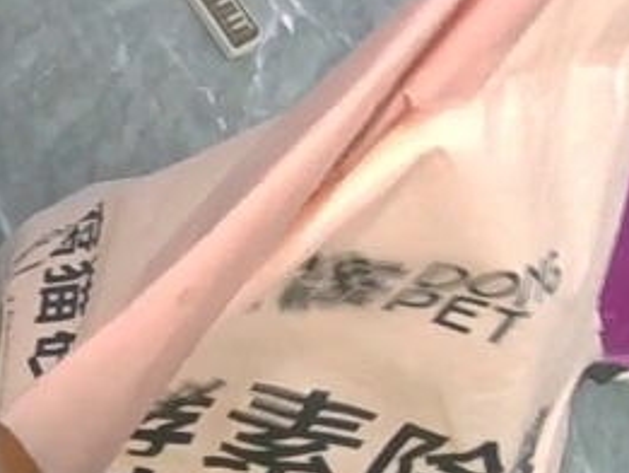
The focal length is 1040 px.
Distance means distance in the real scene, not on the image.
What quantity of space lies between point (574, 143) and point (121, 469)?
0.08 m

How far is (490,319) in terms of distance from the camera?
0.15 metres

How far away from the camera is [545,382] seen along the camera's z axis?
16.4 cm

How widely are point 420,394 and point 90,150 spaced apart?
29.6cm

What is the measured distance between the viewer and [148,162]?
440mm

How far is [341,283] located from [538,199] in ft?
0.10

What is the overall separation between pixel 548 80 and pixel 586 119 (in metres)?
0.01

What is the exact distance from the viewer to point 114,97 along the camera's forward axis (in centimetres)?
44.5

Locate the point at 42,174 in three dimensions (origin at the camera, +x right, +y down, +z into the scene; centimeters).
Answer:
(-10.8, -2.5, 40.4)

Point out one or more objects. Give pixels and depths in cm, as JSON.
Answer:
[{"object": "pink-beige printed plastic bag", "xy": [324, 440], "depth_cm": 15.3}]

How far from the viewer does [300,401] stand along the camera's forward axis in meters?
0.15

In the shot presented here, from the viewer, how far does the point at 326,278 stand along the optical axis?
14.1cm

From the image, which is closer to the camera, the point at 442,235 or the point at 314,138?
the point at 314,138

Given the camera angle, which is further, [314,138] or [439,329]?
[439,329]

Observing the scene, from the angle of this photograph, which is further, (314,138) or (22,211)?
(22,211)

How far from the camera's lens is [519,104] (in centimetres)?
14.6

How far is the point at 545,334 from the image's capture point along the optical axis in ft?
0.52

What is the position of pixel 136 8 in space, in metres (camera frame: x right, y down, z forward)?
(-0.082, -0.103, 0.476)
